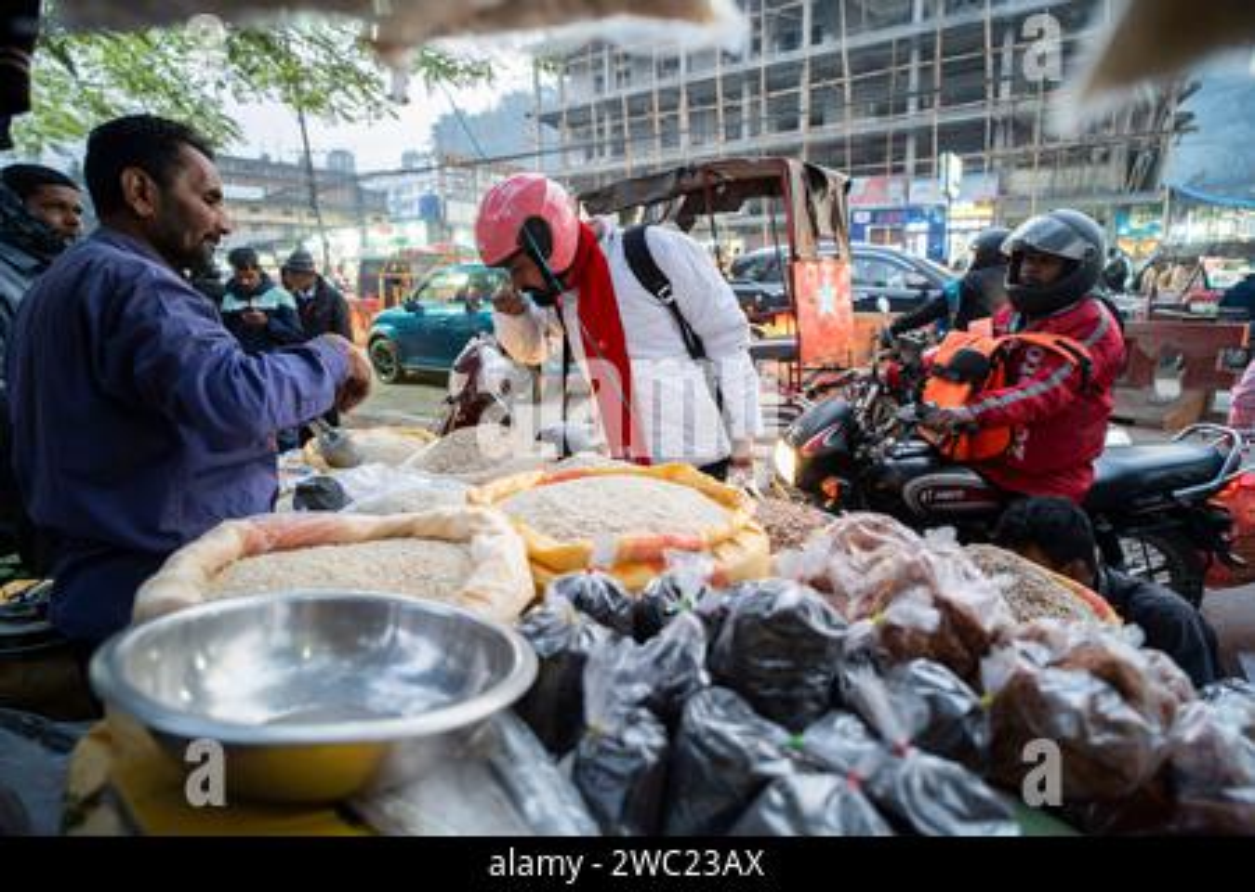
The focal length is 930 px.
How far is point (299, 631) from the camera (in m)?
1.180
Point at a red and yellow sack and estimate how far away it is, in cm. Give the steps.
Location: (642, 550)
Opposite edges: (469, 500), (768, 542)
Size in pixels = sqrt((768 - 469)^2 + (542 - 500)^2) = 302 px
Real size: about 46.4 cm
Depth = focal length * real size / size in pixels = 930 * 46.4 / 302 = 142.9 cm
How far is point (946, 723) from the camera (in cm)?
103.2
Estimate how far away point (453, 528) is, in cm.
150.5
